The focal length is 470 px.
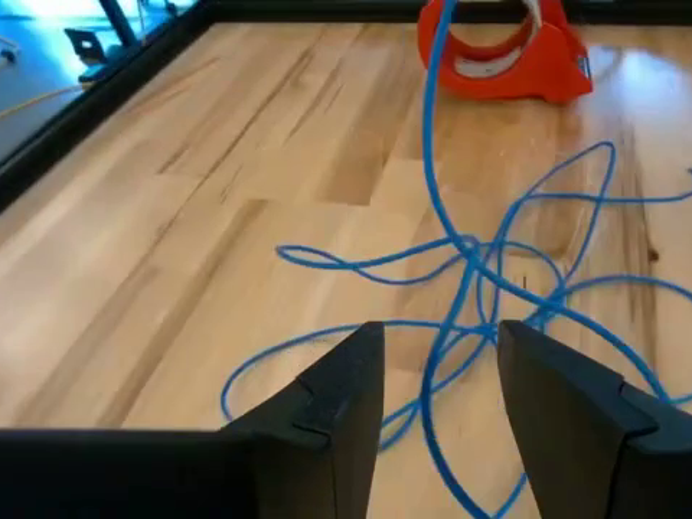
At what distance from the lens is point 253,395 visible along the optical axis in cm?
22.9

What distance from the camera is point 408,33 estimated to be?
460 mm

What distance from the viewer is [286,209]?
0.316 metres

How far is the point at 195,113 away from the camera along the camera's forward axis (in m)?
0.420

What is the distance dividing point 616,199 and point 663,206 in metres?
0.027

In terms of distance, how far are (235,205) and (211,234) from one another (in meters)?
0.029

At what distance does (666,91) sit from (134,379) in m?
0.410

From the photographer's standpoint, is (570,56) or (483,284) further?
(570,56)

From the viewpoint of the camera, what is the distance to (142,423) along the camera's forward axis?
230 millimetres

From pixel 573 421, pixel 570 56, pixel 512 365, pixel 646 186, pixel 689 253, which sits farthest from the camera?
pixel 570 56

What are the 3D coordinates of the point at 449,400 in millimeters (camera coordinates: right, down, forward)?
(47, 65, 210)

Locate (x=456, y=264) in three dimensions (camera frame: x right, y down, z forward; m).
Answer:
(0.063, 0.003, 0.260)

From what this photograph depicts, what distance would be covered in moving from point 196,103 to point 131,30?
2.698 m

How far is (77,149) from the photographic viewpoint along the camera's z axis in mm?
412

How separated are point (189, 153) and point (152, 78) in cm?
15.4

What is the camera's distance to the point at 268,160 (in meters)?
0.355

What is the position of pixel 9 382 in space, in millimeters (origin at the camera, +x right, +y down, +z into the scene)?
(-177, 65, 259)

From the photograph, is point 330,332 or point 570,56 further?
point 570,56

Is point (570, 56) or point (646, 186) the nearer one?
point (646, 186)

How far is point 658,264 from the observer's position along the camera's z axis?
23.6 centimetres

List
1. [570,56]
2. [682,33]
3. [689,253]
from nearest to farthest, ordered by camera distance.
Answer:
[689,253] → [570,56] → [682,33]

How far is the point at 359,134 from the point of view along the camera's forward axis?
1.180 feet

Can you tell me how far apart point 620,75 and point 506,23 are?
0.139 meters
